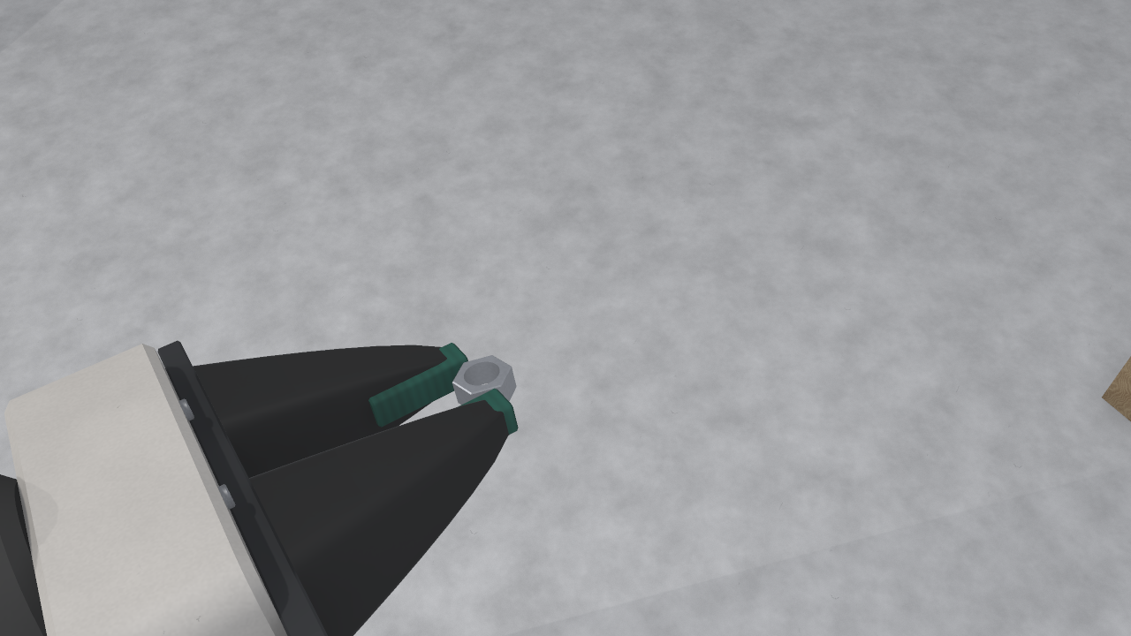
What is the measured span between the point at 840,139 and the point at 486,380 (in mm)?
1586

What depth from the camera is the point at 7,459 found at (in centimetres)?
137.4

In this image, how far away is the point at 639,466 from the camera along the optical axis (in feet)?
4.384

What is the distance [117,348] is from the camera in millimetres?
1487

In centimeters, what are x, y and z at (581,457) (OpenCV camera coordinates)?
(2.2, 18.8, 134.8)

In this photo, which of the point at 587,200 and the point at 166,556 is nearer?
the point at 166,556

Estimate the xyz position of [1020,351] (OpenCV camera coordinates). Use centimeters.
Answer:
(65.4, 4.8, 143.3)

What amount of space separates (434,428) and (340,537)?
0.035 meters

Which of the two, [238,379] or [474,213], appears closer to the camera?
[238,379]

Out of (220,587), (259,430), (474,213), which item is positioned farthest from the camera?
(474,213)

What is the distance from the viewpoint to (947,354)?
143.3 centimetres

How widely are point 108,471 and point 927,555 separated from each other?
1.209 meters

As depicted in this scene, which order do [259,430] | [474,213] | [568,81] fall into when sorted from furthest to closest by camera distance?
[568,81] > [474,213] > [259,430]

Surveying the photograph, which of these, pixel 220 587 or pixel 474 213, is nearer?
pixel 220 587

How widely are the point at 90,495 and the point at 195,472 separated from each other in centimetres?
2.1

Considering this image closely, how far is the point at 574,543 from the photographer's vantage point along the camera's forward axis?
1.271 m

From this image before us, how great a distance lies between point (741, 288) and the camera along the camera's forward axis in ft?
4.989

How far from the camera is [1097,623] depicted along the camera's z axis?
46.73 inches

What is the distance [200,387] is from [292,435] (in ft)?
0.090

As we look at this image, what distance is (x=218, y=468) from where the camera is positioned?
0.214m

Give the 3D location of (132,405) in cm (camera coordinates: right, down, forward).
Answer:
(-9.4, 1.9, 21.7)

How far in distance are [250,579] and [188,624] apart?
0.012 m

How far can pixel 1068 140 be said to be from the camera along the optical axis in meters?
1.698
